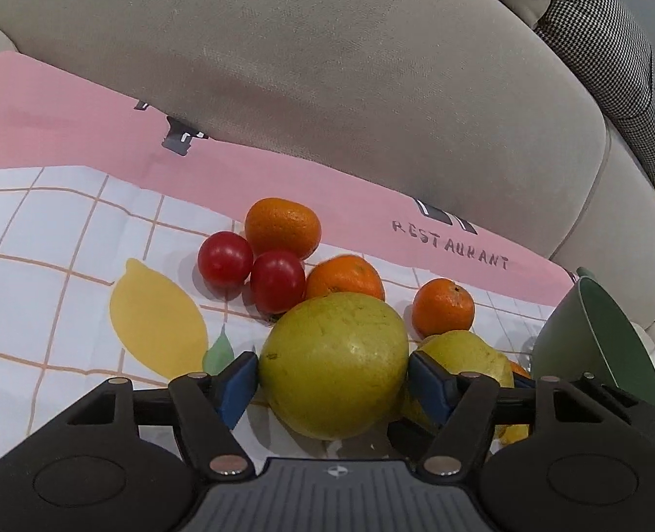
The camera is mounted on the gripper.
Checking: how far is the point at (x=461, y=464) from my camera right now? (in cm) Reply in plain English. The depth of the point at (x=461, y=464) is 5.9 centimetres.
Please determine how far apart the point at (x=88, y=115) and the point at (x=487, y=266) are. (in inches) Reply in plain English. Taking depth into account, the point at (x=88, y=115) and the point at (x=487, y=266) are 15.8 inches apart.
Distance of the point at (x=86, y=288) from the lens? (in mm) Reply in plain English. The distance from the camera to the point at (x=86, y=288) is 147 millimetres.
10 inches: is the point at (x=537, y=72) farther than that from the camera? yes
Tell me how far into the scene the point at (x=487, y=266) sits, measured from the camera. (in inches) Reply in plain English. The point at (x=487, y=266) lies at roughly 14.2 inches from the camera.
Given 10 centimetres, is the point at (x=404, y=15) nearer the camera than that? no
